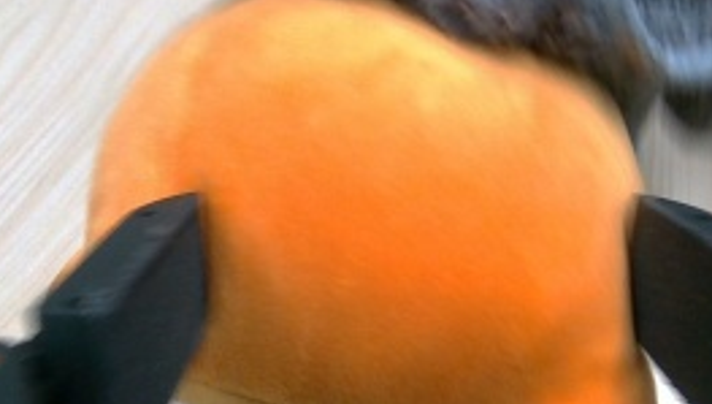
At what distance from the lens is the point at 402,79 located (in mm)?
81

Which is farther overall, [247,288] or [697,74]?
[697,74]

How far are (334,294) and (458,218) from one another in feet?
0.07

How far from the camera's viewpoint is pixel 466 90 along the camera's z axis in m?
0.08

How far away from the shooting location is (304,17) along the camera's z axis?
85mm

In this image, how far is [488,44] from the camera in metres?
0.09

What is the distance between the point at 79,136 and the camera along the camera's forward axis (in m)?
0.26

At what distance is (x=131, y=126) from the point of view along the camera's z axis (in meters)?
0.09

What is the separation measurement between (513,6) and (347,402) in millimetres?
66

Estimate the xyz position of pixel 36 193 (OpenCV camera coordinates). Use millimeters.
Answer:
(-128, -3, 234)

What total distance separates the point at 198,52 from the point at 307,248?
0.04m

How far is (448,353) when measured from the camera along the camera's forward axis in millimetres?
81

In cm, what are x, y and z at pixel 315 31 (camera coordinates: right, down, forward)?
(-0.6, -2.5, 8.4)

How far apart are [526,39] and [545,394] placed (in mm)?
51

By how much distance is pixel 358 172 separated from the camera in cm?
7.9

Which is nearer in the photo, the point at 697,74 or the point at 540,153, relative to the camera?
the point at 540,153

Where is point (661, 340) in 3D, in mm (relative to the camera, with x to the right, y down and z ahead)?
(43, 19, 82)

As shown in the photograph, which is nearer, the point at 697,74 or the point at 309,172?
the point at 309,172

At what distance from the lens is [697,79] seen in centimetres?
11.8

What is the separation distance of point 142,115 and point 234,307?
34mm
